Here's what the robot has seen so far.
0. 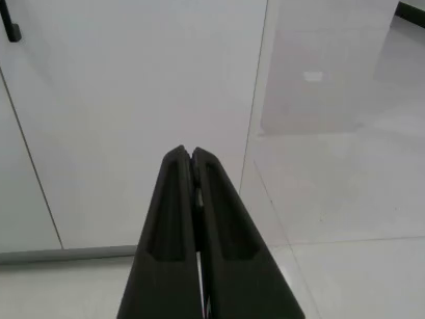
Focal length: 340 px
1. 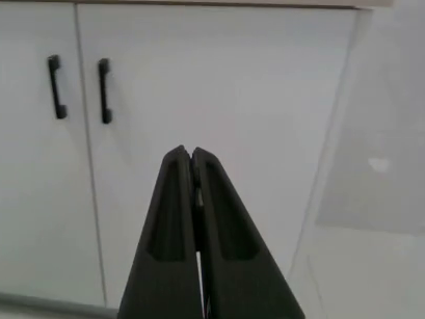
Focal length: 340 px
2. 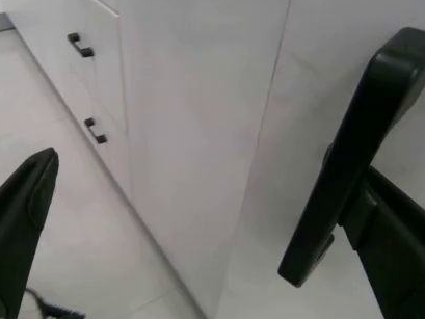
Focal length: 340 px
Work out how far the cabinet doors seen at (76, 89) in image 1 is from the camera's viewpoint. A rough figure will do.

53 cm

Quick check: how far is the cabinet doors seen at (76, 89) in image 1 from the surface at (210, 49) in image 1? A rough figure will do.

22 cm

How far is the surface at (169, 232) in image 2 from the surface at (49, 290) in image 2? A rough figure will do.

35 cm

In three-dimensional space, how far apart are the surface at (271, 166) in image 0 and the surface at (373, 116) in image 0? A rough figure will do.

53 cm

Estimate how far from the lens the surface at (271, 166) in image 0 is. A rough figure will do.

112 cm

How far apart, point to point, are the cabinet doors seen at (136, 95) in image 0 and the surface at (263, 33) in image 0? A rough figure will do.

21 cm

